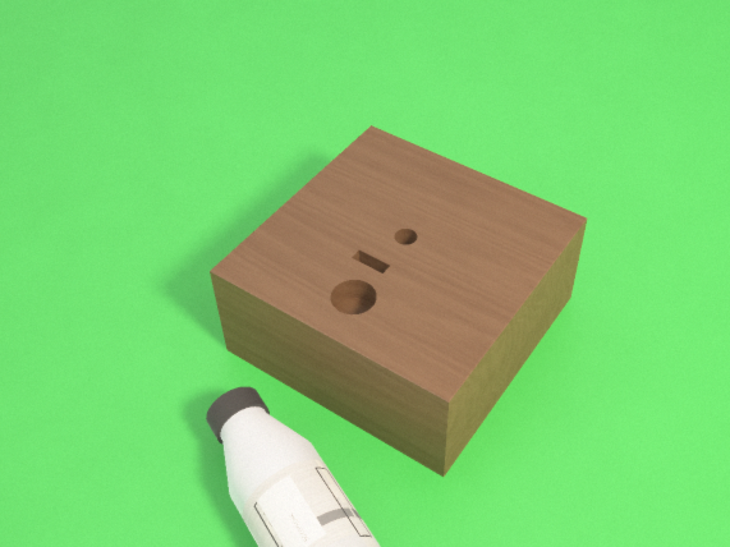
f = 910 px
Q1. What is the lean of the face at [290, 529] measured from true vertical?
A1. 63 deg

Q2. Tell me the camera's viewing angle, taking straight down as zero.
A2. 42 deg

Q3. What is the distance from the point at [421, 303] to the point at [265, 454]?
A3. 11 centimeters

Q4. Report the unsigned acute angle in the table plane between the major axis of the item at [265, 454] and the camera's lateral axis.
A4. 58 deg

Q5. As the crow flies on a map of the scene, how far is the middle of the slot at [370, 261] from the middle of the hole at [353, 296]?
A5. 3 centimeters

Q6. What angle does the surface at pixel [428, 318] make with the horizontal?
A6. 0 deg

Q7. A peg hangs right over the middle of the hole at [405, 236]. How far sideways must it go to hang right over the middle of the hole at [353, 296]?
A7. 5 centimeters

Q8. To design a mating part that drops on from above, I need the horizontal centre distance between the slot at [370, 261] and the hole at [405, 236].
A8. 3 centimeters

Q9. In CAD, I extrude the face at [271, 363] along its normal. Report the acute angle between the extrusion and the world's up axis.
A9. 90 deg

